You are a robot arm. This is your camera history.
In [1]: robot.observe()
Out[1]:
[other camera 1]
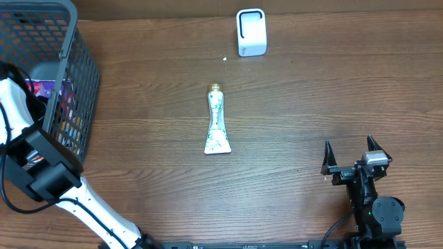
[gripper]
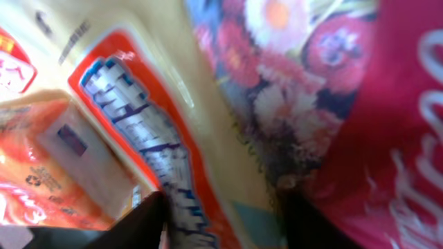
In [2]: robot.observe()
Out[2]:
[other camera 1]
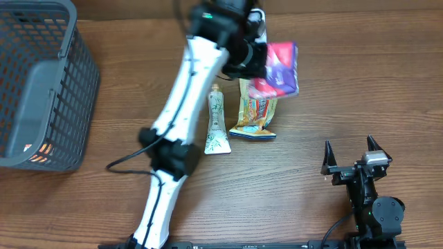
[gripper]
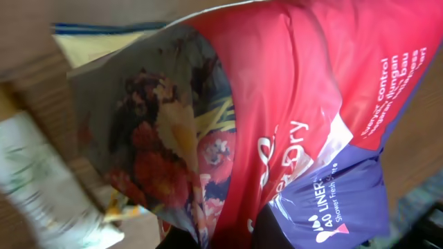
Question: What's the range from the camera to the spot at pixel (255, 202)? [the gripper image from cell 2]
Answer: Looks like 6.5 centimeters.

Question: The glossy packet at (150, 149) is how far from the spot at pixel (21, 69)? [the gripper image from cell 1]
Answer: That's roughly 5.3 centimeters.

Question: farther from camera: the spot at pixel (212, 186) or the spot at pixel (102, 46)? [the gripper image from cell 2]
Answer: Looks like the spot at pixel (102, 46).

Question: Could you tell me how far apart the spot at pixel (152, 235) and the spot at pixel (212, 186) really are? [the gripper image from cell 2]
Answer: My estimate is 30.9 centimeters.

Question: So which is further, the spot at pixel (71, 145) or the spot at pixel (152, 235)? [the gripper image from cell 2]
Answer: The farther one is the spot at pixel (152, 235).

